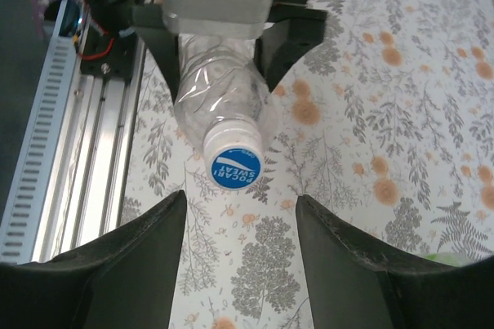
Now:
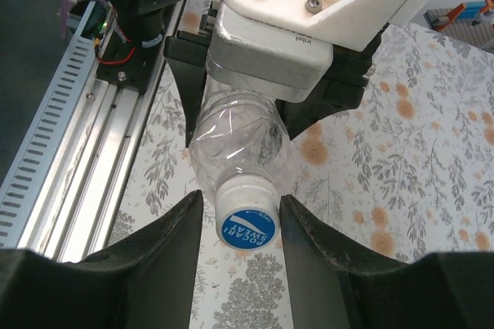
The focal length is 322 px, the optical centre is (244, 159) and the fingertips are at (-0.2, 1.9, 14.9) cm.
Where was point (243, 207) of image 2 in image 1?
[226, 147]
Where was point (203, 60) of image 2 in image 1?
[161, 17]
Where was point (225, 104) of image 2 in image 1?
[200, 64]
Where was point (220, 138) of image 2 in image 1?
[199, 95]
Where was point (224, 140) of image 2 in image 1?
[203, 96]
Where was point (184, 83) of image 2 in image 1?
[158, 52]
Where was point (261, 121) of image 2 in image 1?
[235, 71]
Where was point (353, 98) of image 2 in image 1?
[317, 32]
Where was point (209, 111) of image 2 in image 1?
[187, 74]
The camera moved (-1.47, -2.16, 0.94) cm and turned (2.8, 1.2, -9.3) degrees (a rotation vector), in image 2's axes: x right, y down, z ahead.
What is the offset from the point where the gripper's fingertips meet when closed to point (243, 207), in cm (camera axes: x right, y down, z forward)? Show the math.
Match in image 1: (226, 147)
Lens distortion: small
Without the rotation = (226, 147) rotated by (-2.8, -1.2, 9.3) degrees = (220, 159)
Shift in y = 159 - 207 = -48 px
Pixels from centre = 159 - 159 = 0 px
Depth = (focal length * move down - pixels from centre * move ahead) / shift = (322 * (-2.16) - 0 * 0.94) / (-48) = (-695.52 - 0) / (-48) = -695.52 / (-48) = 14.5 cm
Right of the camera = (x - centre x) * depth / focal length = (243 - 244) * 14.5 / 322 = 0.0 cm
Down from the camera = (y - centre y) * depth / focal length = (207 - 159) * 14.5 / 322 = 2.2 cm
From the fingertips = (right, down, depth) - fingertips = (0.0, 2.2, 14.5) - (-0.2, 1.9, 14.9) = (0.2, 0.3, -0.4) cm
Is that point where the fingertips would close? yes
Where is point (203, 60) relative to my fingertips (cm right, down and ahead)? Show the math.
Match in image 1: (161, 17)
Lens distortion: small
Without the rotation = (161, 17) rotated by (-2.8, -1.2, 9.3) degrees = (178, 23)
Shift in y = 23 - 60 = -37 px
Pixels from centre = 23 - 159 = -136 px
Depth = (focal length * move down - pixels from centre * move ahead) / shift = (322 * (-2.16) - (-136) * 0.94) / (-37) = (-695.52 - (-127.84)) / (-37) = -567.68 / (-37) = 15.3 cm
Right of the camera = (x - centre x) * depth / focal length = (203 - 244) * 15.3 / 322 = -1.9 cm
Down from the camera = (y - centre y) * depth / focal length = (60 - 159) * 15.3 / 322 = -4.7 cm
From the fingertips = (right, down, depth) - fingertips = (-1.9, -4.7, 15.3) - (-0.2, 1.9, 14.9) = (-1.7, -6.6, 0.4) cm
Is that point where the fingertips would close? no
